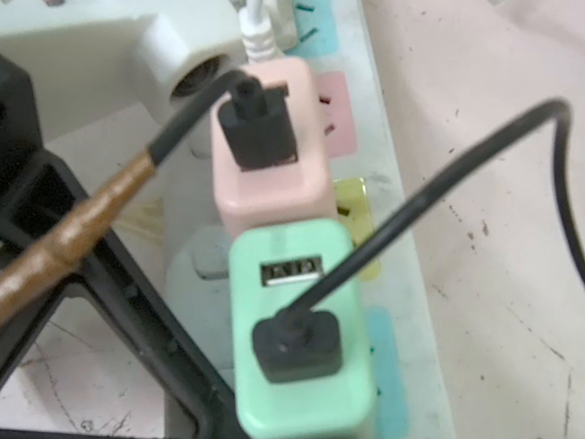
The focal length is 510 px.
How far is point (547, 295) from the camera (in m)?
0.171
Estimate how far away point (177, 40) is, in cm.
13.5
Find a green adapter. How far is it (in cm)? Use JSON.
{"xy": [314, 413], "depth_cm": 9.0}
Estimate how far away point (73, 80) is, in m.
0.132
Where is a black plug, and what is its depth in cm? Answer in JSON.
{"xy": [254, 119], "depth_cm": 9.5}
